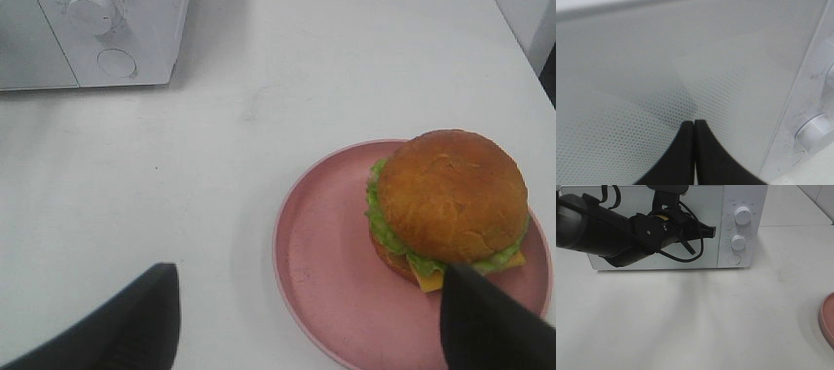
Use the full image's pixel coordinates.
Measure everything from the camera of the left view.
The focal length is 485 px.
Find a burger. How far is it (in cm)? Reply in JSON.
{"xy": [449, 196], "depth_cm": 30.4}
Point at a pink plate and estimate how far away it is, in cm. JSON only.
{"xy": [322, 277], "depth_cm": 37.6}
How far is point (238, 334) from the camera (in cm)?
35.5
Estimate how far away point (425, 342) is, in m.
0.342
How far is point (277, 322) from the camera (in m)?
0.359
